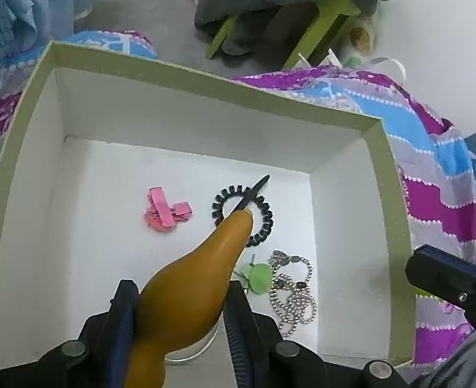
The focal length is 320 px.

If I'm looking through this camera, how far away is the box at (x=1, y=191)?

0.114 m.

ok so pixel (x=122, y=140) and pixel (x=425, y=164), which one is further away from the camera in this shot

Pixel (x=425, y=164).

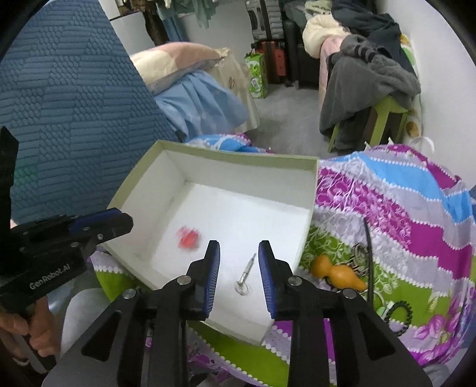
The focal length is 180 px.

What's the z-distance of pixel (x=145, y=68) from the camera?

0.297 m.

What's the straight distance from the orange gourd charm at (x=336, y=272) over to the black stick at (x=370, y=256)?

0.066 m.

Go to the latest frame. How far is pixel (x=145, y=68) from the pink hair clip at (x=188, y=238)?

0.378 m.

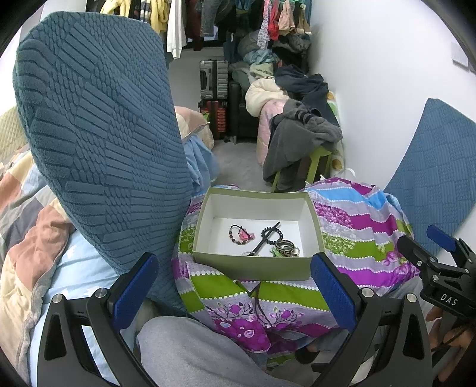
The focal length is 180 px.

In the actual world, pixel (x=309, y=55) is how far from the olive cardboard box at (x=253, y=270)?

1.855 m.

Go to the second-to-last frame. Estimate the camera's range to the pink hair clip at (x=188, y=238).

0.276 m.

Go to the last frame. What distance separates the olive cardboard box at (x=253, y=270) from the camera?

0.330 m.

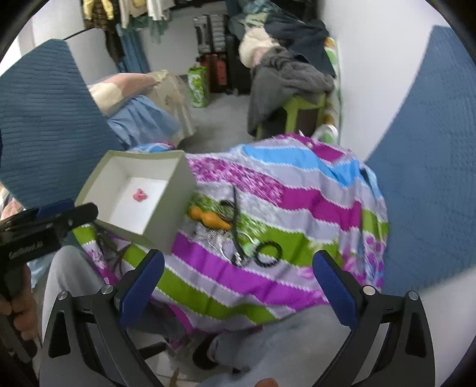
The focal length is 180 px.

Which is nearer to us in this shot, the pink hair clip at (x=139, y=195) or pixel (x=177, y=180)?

Pixel (x=177, y=180).

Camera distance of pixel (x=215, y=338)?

0.450 m.

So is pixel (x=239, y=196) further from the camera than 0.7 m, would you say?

No.

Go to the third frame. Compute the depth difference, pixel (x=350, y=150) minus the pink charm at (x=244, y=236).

0.466 m.

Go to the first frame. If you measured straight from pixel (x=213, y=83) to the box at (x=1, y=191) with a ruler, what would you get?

0.131 m.

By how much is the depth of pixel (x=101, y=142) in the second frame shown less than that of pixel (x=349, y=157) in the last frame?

0.160 m.

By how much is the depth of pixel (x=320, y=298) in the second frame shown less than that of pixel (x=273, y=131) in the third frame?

1.010 m.

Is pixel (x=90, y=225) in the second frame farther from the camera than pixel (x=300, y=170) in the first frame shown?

No.

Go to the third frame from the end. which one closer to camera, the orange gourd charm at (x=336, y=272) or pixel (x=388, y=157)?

The orange gourd charm at (x=336, y=272).

